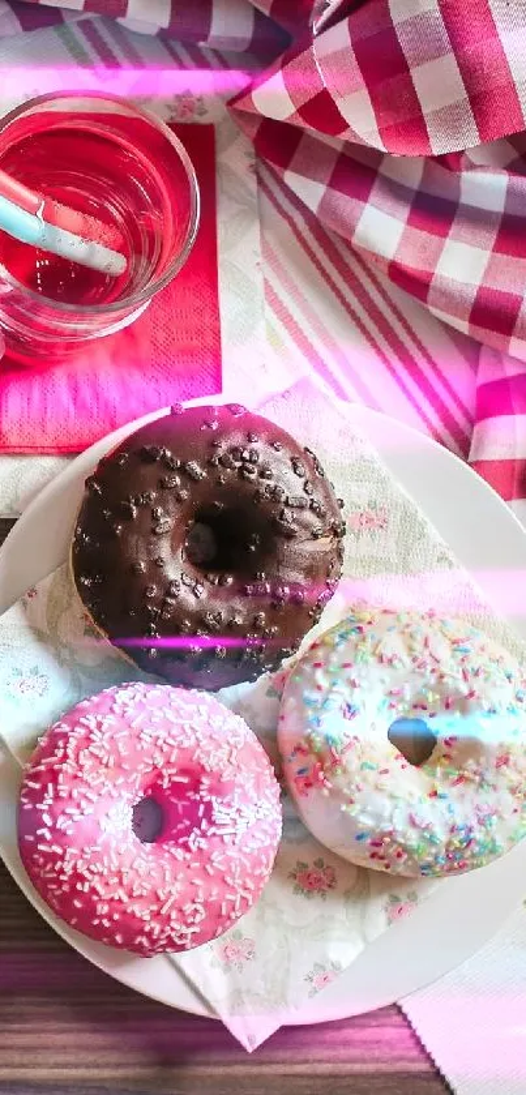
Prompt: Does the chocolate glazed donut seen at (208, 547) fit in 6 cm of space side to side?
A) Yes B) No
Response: B

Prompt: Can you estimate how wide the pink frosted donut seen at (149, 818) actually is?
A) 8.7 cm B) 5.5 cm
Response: A

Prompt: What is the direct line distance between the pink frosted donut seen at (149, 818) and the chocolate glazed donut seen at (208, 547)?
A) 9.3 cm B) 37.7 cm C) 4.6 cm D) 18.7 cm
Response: A

